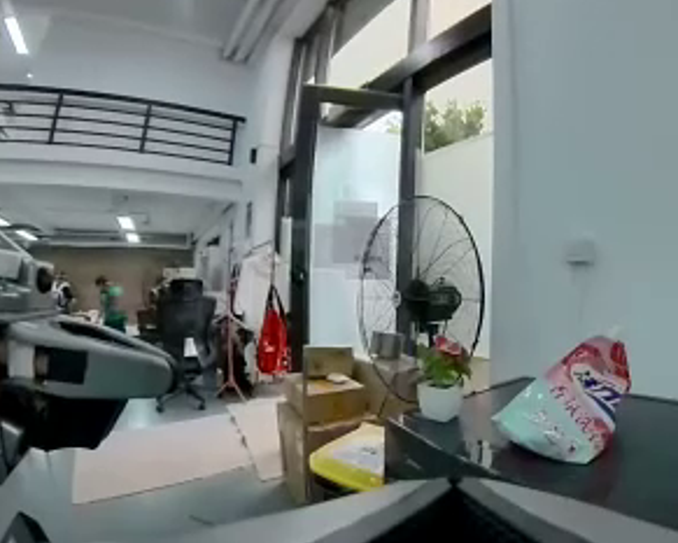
Of pixel (276,364) and pixel (537,166), the more remote from the camera is pixel (276,364).
Comparing pixel (161,224) with pixel (613,241), the nearer to the camera is pixel (613,241).
Pixel (613,241) and pixel (276,364) sit about 2.88 m from each other.
